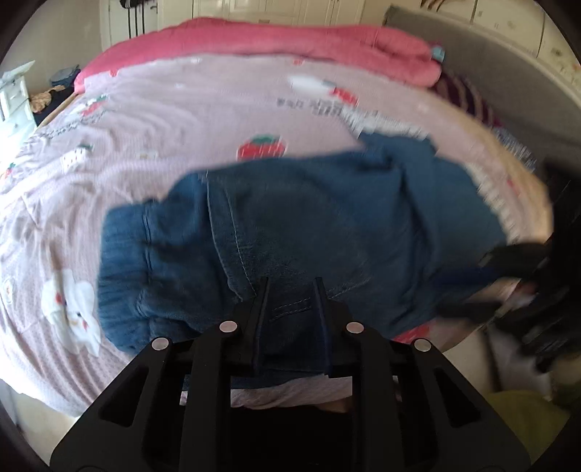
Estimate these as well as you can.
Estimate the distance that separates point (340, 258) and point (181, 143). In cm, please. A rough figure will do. 24 centimeters
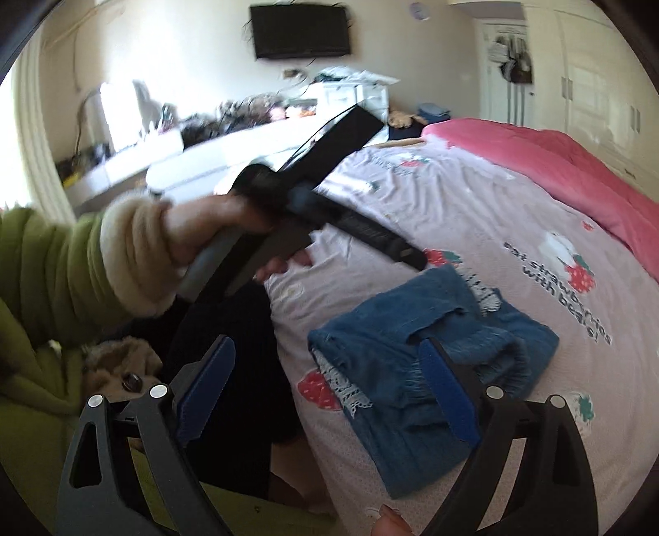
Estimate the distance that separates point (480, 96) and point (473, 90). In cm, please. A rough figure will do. 19 centimeters
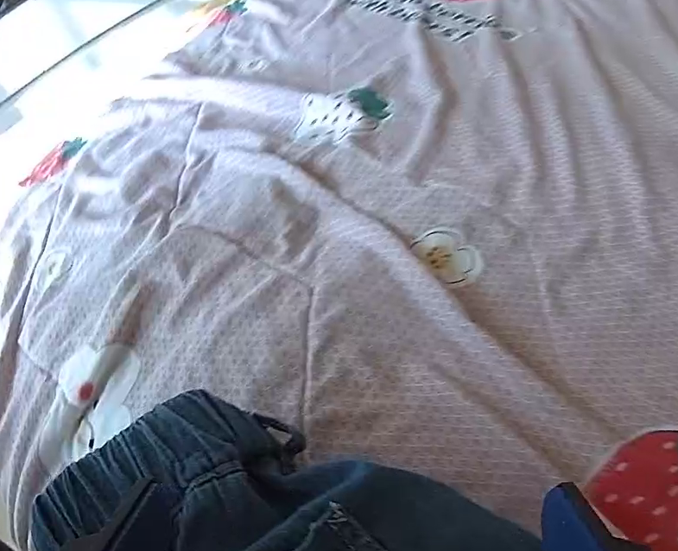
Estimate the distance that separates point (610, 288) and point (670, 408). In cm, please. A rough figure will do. 6 centimeters
